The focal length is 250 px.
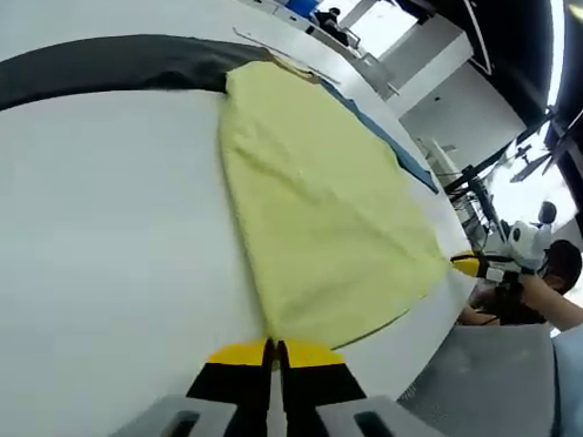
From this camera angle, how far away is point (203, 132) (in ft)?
0.562

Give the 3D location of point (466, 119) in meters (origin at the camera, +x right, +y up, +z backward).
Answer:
(3.374, 1.944, -3.598)

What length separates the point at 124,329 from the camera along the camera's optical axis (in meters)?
0.080

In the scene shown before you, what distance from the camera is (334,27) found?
7.129 feet

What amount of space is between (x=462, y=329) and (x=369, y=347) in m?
0.253

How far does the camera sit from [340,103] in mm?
416

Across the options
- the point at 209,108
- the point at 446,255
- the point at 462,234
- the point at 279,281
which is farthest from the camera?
the point at 462,234

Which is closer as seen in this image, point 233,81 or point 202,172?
point 202,172

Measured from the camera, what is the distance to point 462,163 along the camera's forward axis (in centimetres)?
377.7

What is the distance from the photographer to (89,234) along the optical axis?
89 millimetres

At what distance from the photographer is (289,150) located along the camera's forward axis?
0.218 metres

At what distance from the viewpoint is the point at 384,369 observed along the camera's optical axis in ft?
0.526

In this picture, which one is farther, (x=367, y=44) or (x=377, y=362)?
(x=367, y=44)

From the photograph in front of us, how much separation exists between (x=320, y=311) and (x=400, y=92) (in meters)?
4.469

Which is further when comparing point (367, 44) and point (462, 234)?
point (367, 44)

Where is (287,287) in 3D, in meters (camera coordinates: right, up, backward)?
(-0.002, -0.041, -0.143)

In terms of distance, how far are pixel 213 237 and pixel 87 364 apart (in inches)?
3.72

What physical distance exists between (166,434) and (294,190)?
0.175 m

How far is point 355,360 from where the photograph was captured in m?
0.147

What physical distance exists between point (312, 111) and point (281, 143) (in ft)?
0.421

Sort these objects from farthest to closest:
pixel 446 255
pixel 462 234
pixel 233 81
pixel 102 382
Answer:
1. pixel 462 234
2. pixel 446 255
3. pixel 233 81
4. pixel 102 382

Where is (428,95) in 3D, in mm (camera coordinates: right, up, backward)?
(2832, 2534, -4056)

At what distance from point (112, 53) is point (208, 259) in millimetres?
229
